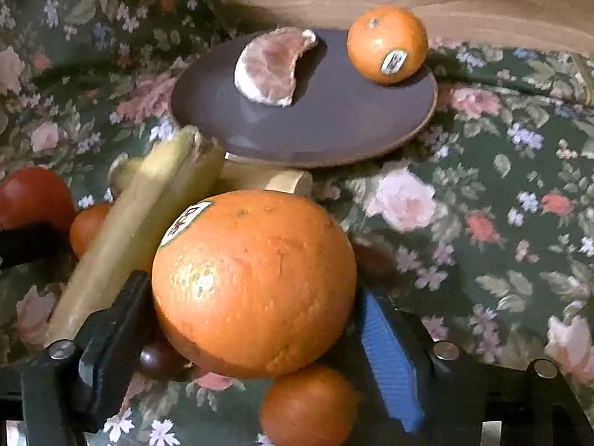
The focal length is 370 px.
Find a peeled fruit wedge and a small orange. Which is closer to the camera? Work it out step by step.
Peeled fruit wedge: pixel (266, 65), depth ≈ 26.1 cm
Small orange: pixel (386, 43), depth ≈ 22.1 cm
Compare the depths: 22.1 < 26.1
Closer: small orange
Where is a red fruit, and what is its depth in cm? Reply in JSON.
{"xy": [33, 195], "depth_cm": 16.1}
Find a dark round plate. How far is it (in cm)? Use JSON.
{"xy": [341, 118], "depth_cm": 23.4}
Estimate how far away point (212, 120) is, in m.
0.248
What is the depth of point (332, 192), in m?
0.194
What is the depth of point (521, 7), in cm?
25.1
